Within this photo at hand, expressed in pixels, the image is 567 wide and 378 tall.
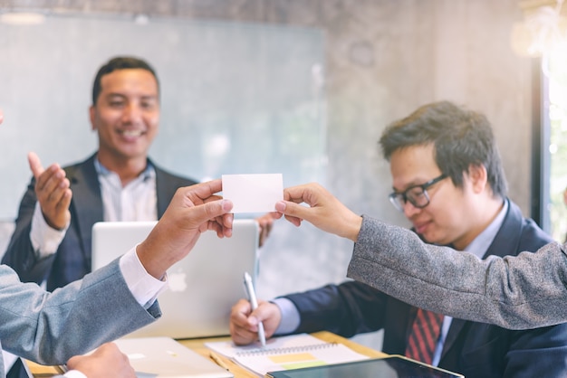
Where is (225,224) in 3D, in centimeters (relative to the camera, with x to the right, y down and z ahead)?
(-13, 8, 145)

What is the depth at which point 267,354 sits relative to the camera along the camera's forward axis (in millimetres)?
1666

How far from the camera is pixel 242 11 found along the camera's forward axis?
3.76m

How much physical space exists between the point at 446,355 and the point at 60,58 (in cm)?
255

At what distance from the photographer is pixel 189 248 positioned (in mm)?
1420

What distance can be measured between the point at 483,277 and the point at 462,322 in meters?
0.34

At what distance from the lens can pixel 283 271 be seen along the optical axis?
388 centimetres

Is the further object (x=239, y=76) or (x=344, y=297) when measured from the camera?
(x=239, y=76)

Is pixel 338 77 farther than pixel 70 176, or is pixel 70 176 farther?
pixel 338 77

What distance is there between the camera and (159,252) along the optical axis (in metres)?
1.37

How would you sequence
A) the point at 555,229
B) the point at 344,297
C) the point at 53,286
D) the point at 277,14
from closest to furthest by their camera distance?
1. the point at 344,297
2. the point at 53,286
3. the point at 555,229
4. the point at 277,14

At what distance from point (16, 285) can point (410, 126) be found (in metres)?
1.17

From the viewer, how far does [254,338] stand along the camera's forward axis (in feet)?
5.83

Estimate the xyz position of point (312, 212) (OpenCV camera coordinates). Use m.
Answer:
(0.06, 0.05, 1.42)

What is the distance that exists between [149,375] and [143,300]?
16 cm

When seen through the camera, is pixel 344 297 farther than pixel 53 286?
No

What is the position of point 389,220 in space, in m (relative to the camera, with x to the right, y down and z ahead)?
(0.65, 0.19, 4.10)

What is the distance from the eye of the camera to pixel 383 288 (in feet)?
4.67

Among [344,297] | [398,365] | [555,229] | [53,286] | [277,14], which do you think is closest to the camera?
[398,365]

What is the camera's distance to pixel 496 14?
349 cm

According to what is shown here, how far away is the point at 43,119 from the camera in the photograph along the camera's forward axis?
11.1ft

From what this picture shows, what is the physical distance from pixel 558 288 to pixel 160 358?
879 mm

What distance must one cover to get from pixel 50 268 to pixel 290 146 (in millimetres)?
1768
